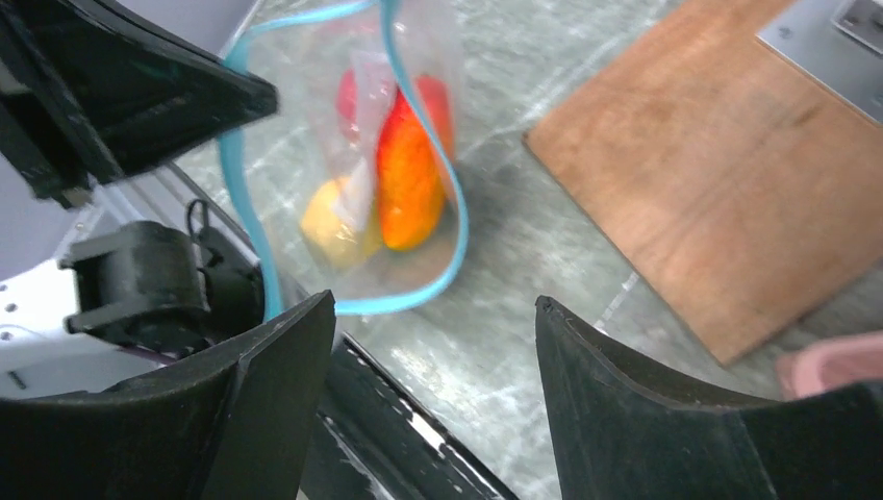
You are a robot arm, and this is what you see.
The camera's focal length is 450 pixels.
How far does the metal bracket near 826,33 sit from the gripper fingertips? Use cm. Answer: Around 34.4 cm
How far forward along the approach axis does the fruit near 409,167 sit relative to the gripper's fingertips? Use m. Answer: Around 0.135 m
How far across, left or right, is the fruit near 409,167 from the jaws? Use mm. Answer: 19 mm to the left
